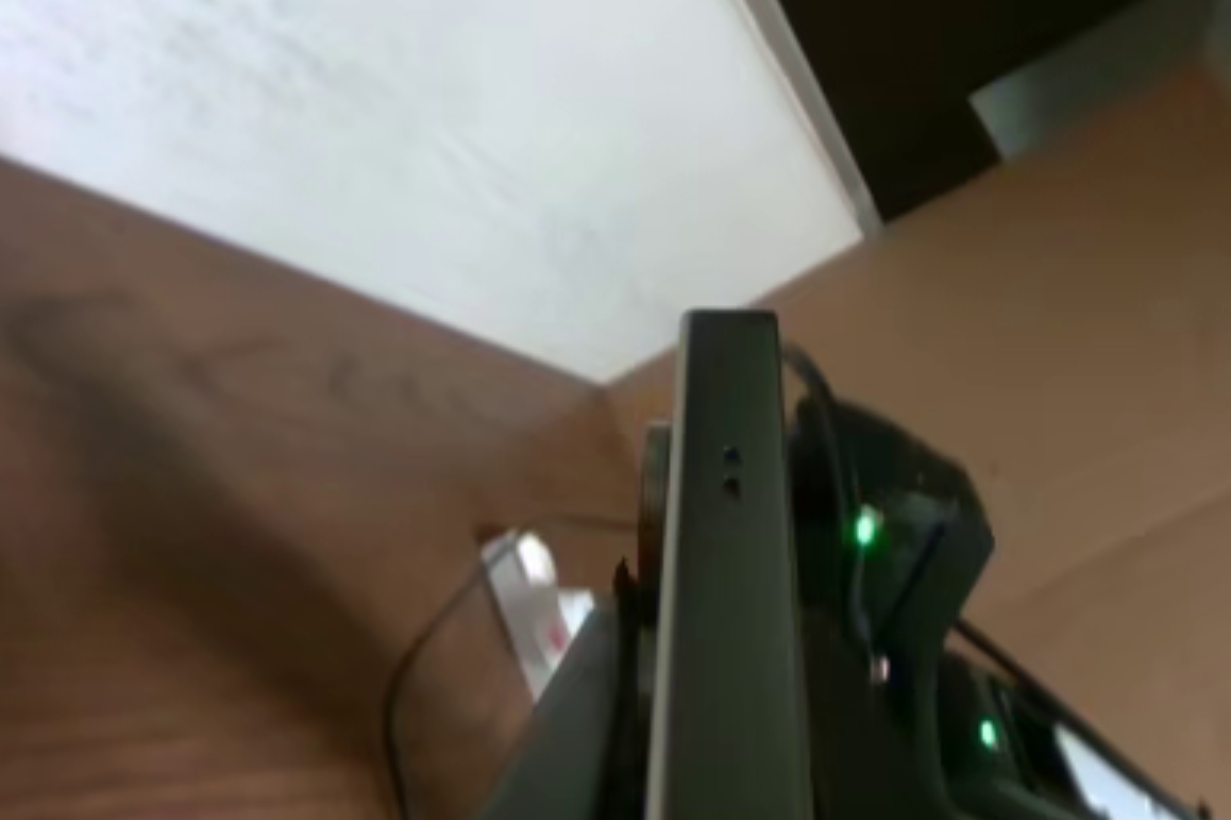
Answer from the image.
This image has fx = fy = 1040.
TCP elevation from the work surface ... 32.6 cm.
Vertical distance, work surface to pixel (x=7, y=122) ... 2.1 cm.
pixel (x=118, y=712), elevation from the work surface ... 0.0 cm.
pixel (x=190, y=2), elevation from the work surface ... 13.1 cm.
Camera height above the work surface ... 35.4 cm.
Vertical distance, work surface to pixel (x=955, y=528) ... 34.0 cm.
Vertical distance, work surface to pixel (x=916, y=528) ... 33.0 cm.
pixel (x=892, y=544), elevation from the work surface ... 32.2 cm.
